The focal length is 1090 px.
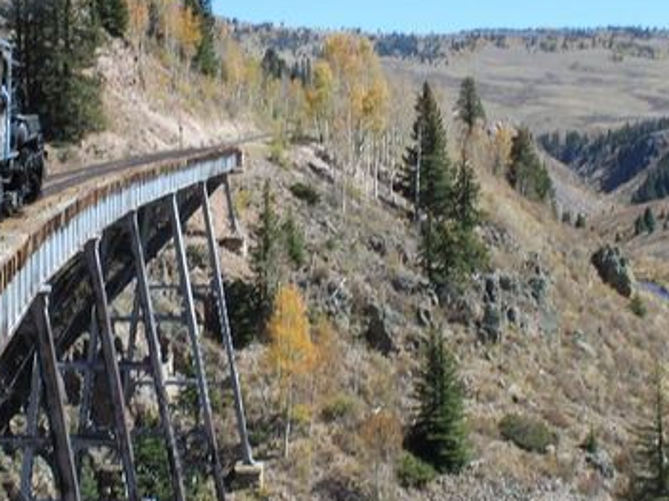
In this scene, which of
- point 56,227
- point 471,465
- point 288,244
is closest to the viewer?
point 56,227

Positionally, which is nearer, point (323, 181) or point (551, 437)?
point (551, 437)

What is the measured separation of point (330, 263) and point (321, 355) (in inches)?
274

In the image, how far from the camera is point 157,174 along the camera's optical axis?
70.6 ft

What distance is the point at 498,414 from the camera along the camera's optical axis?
38.8 meters

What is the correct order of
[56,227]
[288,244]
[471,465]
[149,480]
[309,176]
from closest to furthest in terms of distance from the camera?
1. [56,227]
2. [149,480]
3. [471,465]
4. [288,244]
5. [309,176]

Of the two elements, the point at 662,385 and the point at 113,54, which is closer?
the point at 662,385

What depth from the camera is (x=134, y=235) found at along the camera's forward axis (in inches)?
717

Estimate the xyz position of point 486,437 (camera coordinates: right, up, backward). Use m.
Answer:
(5.06, -6.14, -36.85)

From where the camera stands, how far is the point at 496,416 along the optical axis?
3862 cm

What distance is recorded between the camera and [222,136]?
2714 inches

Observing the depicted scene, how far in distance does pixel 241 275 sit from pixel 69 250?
24.9 m

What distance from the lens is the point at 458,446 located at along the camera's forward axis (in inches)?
1347

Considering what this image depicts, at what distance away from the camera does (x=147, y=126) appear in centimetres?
5832

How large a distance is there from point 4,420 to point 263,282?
1200 centimetres

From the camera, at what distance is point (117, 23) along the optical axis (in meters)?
65.9

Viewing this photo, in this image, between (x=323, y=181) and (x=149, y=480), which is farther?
(x=323, y=181)

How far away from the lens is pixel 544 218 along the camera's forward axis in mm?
72951

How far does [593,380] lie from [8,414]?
26306 mm

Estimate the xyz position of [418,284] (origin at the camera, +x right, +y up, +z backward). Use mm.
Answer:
(3475, -1381, -45429)

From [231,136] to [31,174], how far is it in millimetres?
47220

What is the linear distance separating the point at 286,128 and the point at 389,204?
16.5 meters

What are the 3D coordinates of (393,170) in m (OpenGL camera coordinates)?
(3.68, 5.02, -67.68)
